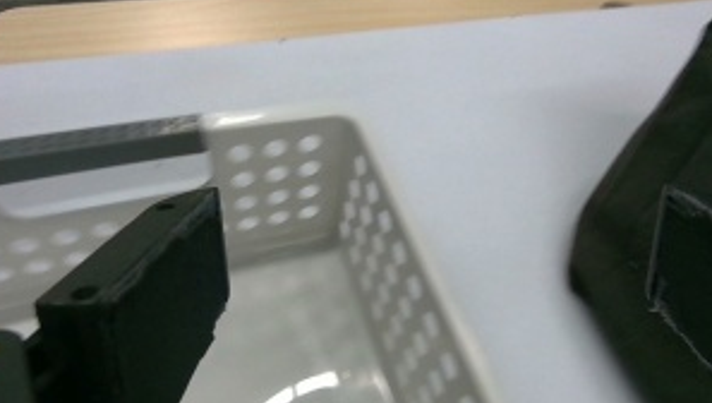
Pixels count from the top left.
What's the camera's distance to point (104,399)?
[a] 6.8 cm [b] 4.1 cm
a
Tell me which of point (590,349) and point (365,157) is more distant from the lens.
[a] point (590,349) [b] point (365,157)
a
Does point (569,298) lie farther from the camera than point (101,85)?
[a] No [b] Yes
a
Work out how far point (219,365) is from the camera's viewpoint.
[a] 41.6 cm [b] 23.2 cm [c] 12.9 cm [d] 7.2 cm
b
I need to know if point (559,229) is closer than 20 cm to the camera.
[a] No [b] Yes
a
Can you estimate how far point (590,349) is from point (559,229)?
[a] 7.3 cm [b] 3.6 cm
a
